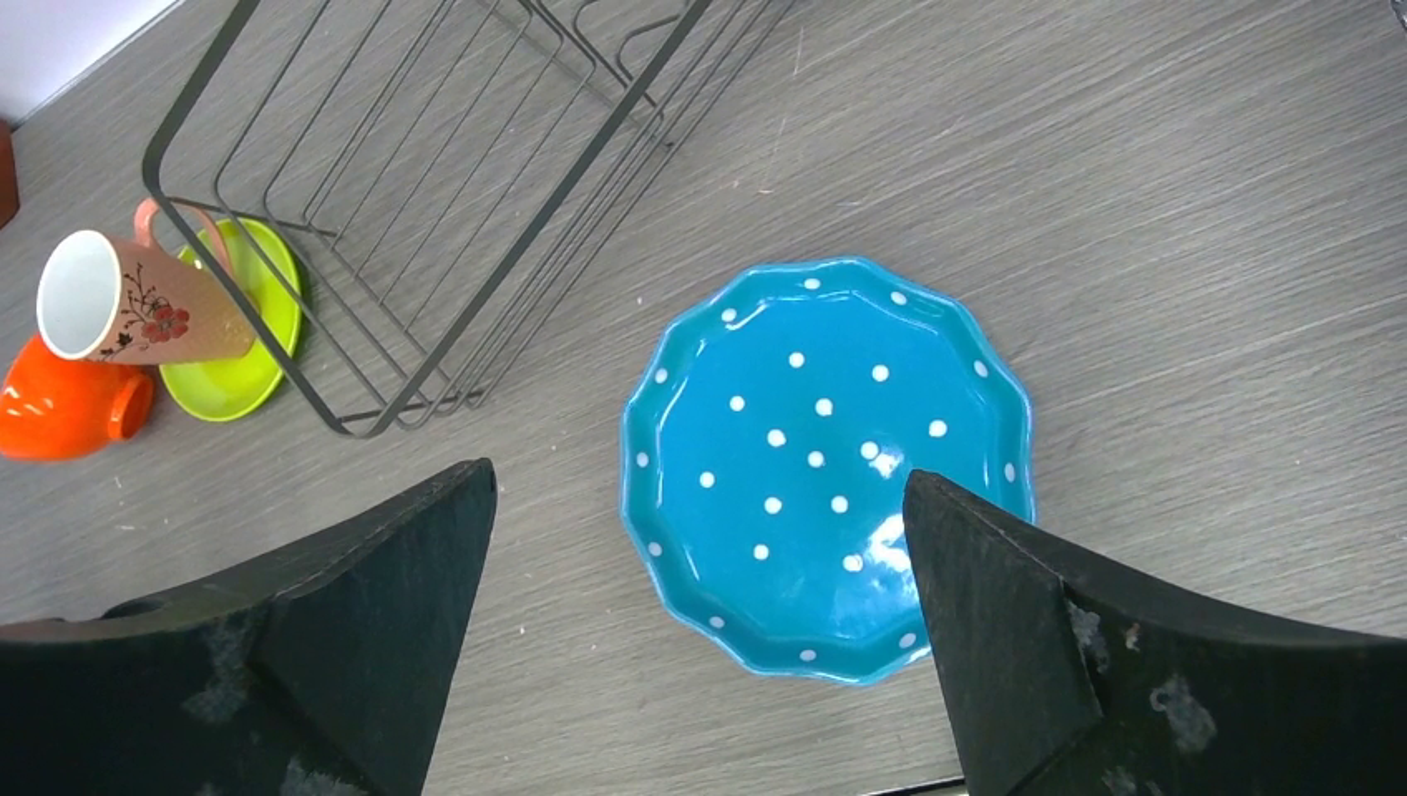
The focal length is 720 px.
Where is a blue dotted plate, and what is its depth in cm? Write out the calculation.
Location: (828, 382)
Endpoints: (690, 626), (950, 298)
Size in the image = √((950 − 690)² + (626 − 298)²) = 419 px
Real size ≈ 19.4 cm
Depth = focal length × real size / size in the image = 720 × 19.4 / 419 = 33.3 cm
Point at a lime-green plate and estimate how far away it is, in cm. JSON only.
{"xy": [221, 388], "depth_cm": 53.3}
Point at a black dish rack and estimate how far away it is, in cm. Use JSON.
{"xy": [447, 136], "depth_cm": 47.5}
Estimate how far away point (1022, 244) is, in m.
0.351
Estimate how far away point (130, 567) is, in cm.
56.7
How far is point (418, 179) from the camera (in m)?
0.478
